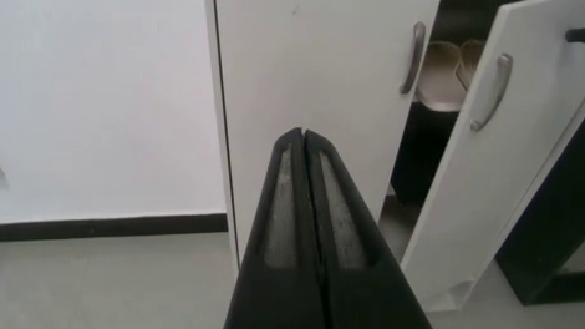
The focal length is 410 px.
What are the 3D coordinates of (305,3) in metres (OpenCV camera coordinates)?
(0.013, -0.172, 0.435)

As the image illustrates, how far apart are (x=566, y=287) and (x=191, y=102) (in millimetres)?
983

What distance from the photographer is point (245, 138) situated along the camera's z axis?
548 mm

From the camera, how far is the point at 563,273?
97.6 cm

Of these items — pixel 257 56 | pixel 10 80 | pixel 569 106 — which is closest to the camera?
pixel 257 56

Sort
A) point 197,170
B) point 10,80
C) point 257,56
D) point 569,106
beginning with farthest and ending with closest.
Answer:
1. point 197,170
2. point 10,80
3. point 569,106
4. point 257,56

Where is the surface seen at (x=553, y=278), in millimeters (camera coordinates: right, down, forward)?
(571, 250, 930)

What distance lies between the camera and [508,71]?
473mm

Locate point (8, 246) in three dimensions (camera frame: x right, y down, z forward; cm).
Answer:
(-76.7, 22.0, 105.7)

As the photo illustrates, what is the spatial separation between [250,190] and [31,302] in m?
0.73

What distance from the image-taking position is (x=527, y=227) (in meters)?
0.98

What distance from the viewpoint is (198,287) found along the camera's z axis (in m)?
1.01

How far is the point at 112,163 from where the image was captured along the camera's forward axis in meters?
0.93

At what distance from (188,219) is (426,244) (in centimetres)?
63.0

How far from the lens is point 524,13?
16.78 inches

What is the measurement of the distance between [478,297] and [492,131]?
2.134 ft

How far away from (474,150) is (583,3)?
201 mm

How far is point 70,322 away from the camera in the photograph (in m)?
0.93

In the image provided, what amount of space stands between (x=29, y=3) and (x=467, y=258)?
932 mm

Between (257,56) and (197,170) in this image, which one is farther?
(197,170)

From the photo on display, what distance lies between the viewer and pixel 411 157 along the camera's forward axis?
831mm

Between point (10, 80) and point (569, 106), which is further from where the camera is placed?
point (10, 80)
